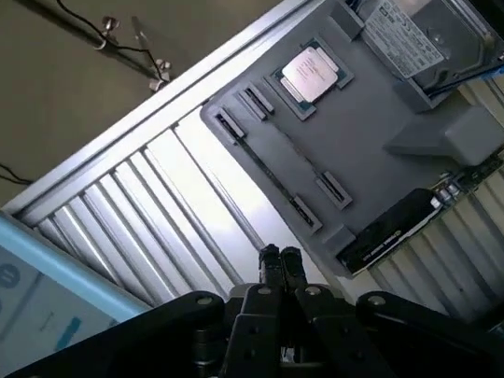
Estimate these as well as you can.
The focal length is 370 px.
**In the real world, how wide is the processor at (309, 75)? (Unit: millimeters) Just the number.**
48

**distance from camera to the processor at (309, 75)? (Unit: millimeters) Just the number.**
339

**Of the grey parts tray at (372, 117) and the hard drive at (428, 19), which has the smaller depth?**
hard drive

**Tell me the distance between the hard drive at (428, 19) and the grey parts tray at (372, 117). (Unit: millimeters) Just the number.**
123

